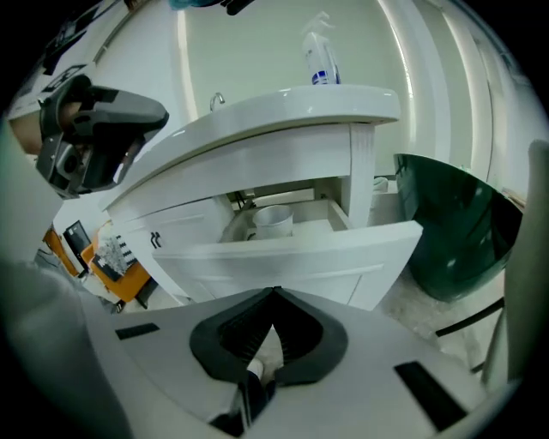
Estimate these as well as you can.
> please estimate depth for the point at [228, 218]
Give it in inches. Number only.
12.6
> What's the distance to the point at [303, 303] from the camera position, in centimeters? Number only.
7.8
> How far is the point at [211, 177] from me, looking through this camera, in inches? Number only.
9.5
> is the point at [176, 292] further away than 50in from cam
no
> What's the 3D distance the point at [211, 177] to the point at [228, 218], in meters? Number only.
0.113
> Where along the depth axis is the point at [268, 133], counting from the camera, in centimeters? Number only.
18.7
